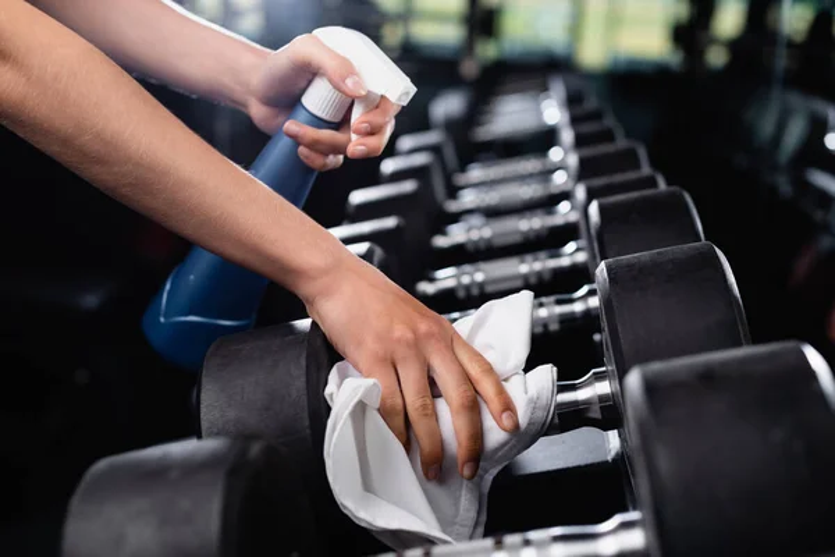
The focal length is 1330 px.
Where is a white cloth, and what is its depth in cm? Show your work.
Location: (400, 472)
Endpoints: (352, 517), (530, 314)
Size in the image = sqrt((530 - 352)^2 + (517 - 314)^2) = 270 px
Real size ≈ 17.2 cm
Distance = focal length * real size / size in the image = 1330 * 17.2 / 270 = 84.7 cm
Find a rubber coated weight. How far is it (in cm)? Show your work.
Location: (667, 305)
Endpoints: (601, 322), (738, 290)
Size in the image = sqrt((738 - 601)^2 + (322 - 290)^2) = 141 px
Real size ≈ 8.8 cm
Distance = focal length * real size / size in the image = 1330 * 8.8 / 141 = 83.0 cm
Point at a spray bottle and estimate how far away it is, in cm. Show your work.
Location: (281, 169)
Endpoints: (164, 358), (376, 46)
Size in the image = sqrt((376 - 164)^2 + (358 - 46)^2) = 377 px
Real size ≈ 30.3 cm
Distance = focal length * real size / size in the image = 1330 * 30.3 / 377 = 106.9 cm
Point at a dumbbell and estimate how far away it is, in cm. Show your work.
Location: (629, 326)
Endpoints: (199, 410), (738, 297)
Size in the image = sqrt((738 - 199)^2 + (410 - 297)^2) = 551 px
Real size ≈ 35.0 cm
Distance = focal length * real size / size in the image = 1330 * 35.0 / 551 = 84.5 cm
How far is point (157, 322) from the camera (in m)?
1.105
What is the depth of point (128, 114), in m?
0.850
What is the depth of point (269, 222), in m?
0.893
